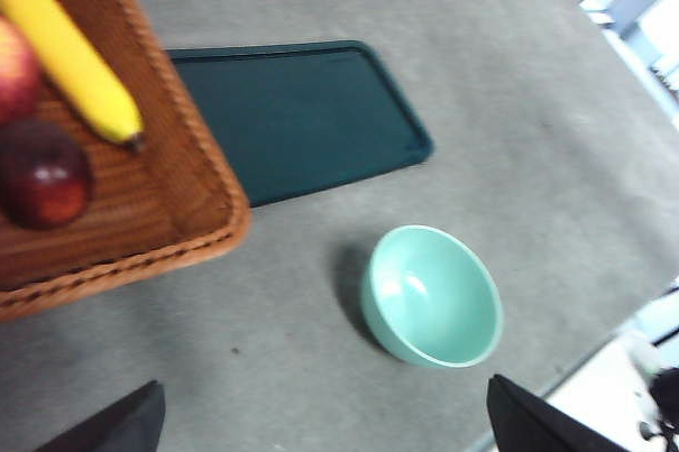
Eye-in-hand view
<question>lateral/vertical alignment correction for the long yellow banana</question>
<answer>Left 0.178m, then up 0.080m</answer>
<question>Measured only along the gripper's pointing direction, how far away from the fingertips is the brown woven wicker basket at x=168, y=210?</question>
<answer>0.266m</answer>
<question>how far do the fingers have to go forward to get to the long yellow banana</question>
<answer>0.279m</answer>
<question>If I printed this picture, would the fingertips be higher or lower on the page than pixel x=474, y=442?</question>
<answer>Higher</answer>
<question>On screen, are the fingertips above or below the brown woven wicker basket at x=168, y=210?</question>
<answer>Below</answer>
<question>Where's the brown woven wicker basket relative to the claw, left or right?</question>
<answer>Left</answer>
